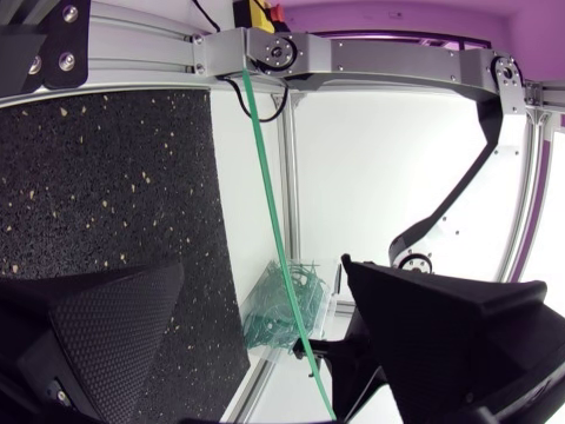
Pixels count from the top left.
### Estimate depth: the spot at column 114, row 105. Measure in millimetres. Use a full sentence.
Along the camera's viewing axis, the spot at column 114, row 105 is 199 mm out.

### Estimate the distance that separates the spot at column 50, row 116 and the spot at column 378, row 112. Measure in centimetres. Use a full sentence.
Taking depth into account, the spot at column 50, row 116 and the spot at column 378, row 112 are 68.9 cm apart.

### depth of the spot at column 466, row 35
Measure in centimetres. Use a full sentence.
The spot at column 466, row 35 appears at a camera distance of 181.9 cm.

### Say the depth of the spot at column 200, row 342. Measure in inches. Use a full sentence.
Looking through the camera, the spot at column 200, row 342 is about 14.4 in away.

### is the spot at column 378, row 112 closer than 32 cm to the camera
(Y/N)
N

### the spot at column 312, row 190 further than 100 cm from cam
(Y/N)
N

